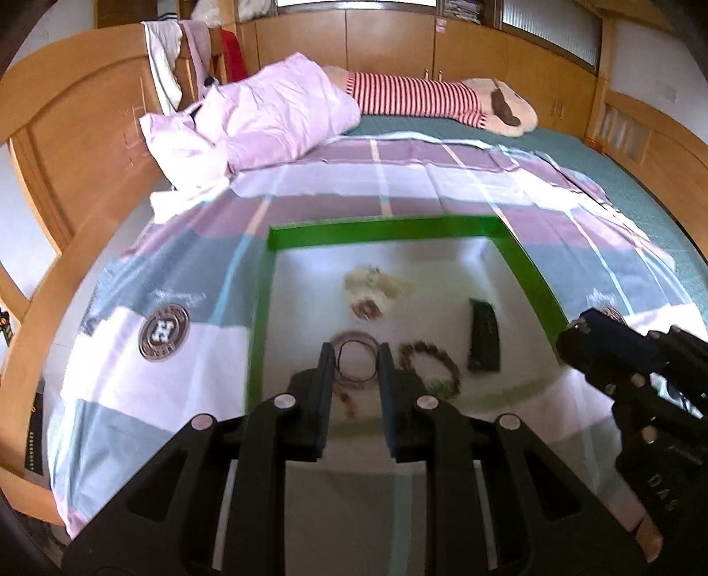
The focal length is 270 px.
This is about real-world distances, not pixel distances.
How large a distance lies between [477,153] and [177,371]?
0.788 metres

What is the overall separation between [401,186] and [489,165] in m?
0.281

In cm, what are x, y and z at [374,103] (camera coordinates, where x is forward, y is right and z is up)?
(83.1, 7.3, 64.3)

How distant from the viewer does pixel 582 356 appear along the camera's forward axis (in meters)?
0.087

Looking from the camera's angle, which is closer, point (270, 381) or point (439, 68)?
point (270, 381)

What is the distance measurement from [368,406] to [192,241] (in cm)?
34.8

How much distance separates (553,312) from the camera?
213 mm

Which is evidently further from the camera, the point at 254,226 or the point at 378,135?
the point at 378,135

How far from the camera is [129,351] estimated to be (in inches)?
9.86

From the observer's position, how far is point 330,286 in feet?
1.052

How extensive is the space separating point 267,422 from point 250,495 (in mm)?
25

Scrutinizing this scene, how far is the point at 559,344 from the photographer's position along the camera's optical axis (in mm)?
103

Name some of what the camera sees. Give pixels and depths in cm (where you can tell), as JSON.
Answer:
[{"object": "thin dark ring", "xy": [357, 360]}, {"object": "green box", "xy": [261, 319], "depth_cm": 22.2}]

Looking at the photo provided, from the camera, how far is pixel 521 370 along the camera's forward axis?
9.45 inches

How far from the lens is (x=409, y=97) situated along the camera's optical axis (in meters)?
0.821

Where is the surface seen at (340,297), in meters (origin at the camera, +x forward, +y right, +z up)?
(0.311, -0.015, -0.017)

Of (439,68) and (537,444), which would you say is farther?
(439,68)

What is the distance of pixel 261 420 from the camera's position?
0.066m
